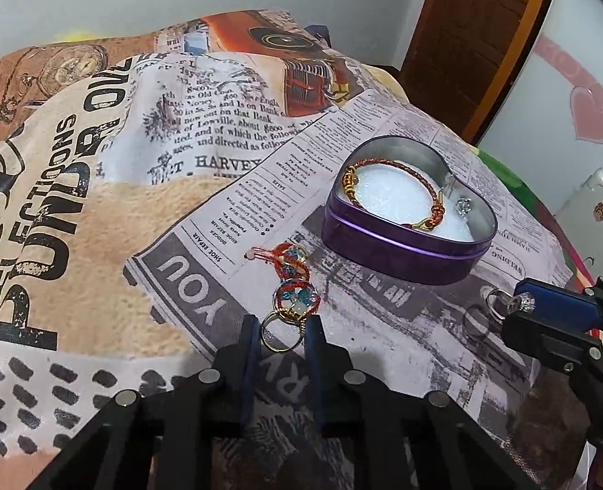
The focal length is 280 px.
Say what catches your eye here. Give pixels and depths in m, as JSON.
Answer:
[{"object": "newspaper-print blanket", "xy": [71, 244], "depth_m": 0.105}]

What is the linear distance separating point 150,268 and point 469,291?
0.178 metres

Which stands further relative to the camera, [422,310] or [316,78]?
[316,78]

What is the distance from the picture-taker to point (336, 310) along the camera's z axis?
131mm

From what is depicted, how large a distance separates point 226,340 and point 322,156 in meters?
0.149

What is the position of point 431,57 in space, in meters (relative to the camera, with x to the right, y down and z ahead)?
(0.937, -1.323, 1.463)

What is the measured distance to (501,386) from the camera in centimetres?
10.4

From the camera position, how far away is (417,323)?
0.128m

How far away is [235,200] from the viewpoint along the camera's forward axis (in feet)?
0.547

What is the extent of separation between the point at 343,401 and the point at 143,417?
58 millimetres

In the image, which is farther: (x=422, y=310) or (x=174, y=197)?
(x=174, y=197)

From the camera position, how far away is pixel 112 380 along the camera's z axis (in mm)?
83

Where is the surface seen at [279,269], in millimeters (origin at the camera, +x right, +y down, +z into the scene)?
(-11, 13, 142)

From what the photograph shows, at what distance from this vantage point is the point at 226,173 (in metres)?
0.175

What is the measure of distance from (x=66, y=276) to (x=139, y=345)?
50mm

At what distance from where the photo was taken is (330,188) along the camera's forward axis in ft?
0.607

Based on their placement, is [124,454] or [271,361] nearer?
[124,454]

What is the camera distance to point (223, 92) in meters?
0.206
